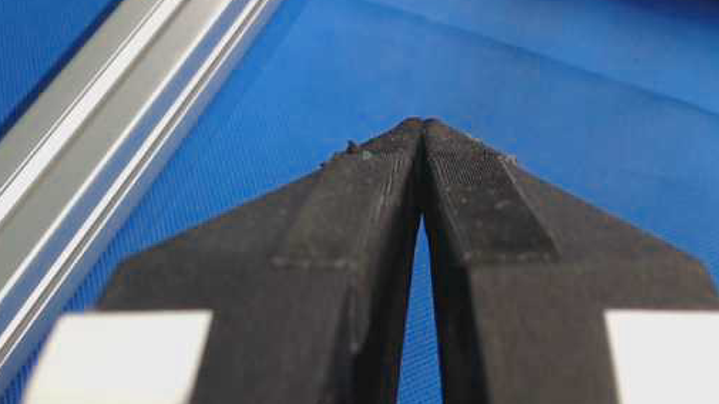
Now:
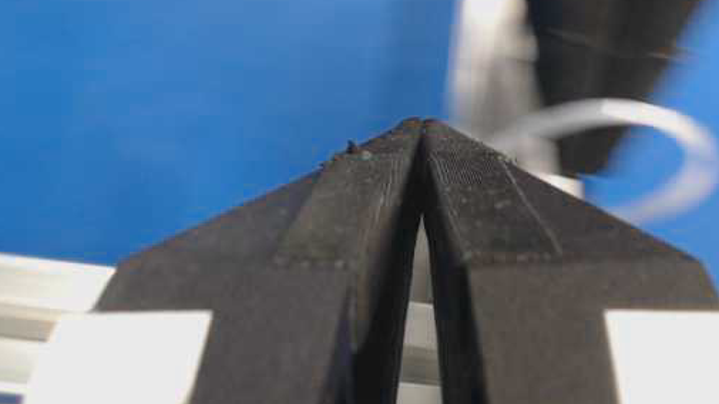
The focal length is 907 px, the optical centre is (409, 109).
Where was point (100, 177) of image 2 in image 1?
out of view
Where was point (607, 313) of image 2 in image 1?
on the gripper
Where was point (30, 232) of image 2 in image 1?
out of view
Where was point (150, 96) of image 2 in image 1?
out of view
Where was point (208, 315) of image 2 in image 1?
on the gripper
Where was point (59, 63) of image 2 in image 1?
out of view
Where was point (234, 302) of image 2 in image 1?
on the gripper
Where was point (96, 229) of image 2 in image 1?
out of view
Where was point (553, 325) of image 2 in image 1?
on the gripper
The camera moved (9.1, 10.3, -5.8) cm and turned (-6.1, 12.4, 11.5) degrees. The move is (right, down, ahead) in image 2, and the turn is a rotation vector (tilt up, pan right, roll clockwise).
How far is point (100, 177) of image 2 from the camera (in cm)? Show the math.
Same point in image 1: out of view, so can't triangulate
Depth ~ 24.0 cm
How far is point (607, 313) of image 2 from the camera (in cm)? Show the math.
Same point in image 1: it moves with the camera, so can't triangulate
Depth ~ 6.9 cm
